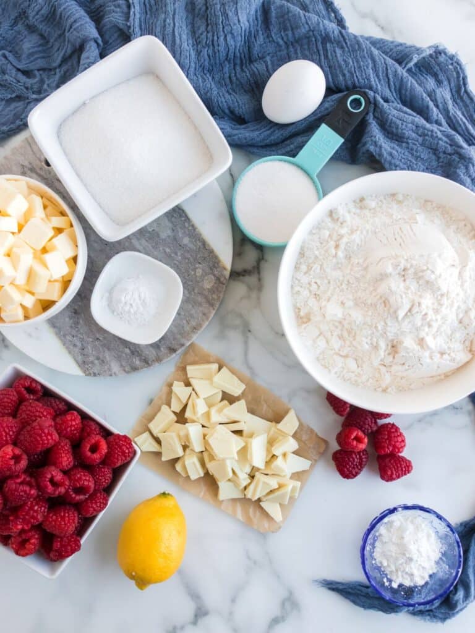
[request] Planning a pinch grasp on the small bowl with white powder at (411, 555): how wide is it, in cm?
[reply] 8.3 cm
[request] From this photo, how wide is the parchment paper, in cm?
[reply] 10.7 cm
[request] need width of the blue glass bowl at (434, 580)
In cm, please.
[reply] 8.1 cm
[request] Okay, and how long is the white chocolate pile at (227, 441), in cm?
[reply] 12.6 cm
[request] will need to grip the small white bowl at (96, 84), how wide is it
In cm, please.
[reply] 12.7 cm
[request] How wide does the hand have to open to take the white chocolate pile at (227, 441), in cm?
[reply] 8.7 cm
[request] How long is the teal measuring cup at its longest point, in cm?
[reply] 15.0 cm
